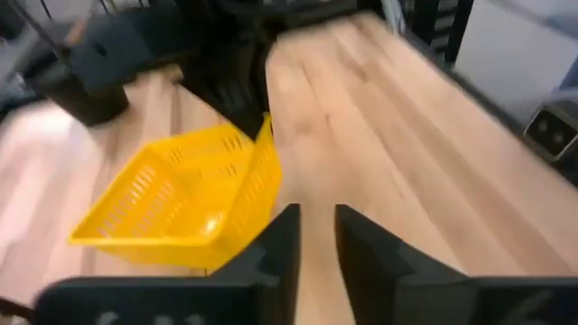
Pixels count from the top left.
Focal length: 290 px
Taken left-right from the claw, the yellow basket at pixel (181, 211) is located thirteen centimetres to the left.
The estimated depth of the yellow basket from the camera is thirty-two centimetres.
